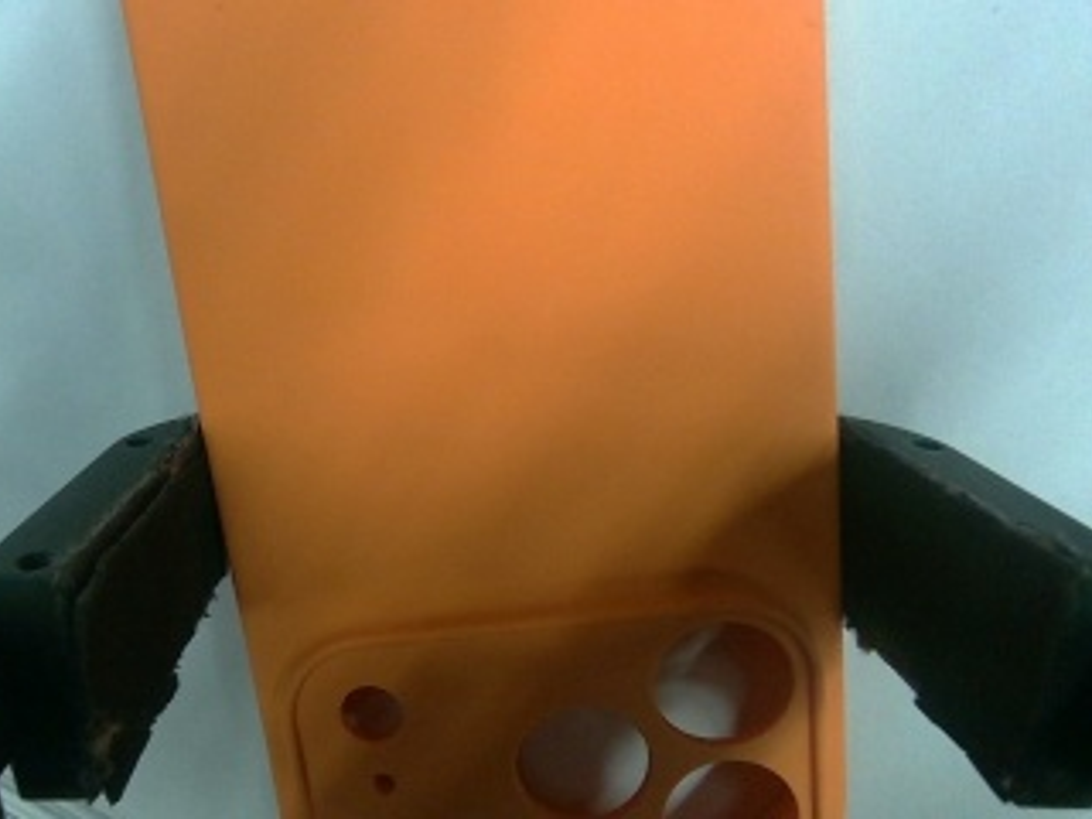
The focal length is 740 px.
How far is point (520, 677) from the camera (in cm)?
8.2
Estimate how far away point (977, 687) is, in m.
0.065
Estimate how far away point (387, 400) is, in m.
0.078
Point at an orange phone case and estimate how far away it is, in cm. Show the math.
Pixel: (496, 213)
Endpoints: (202, 416), (833, 401)
Span in pixels = √((833 − 202)² + (416 − 401)²) = 631 px
Real span ≈ 6.7 cm
Distance = focal length × real span / span in pixels = 740 × 6.7 / 631 = 7.9 cm
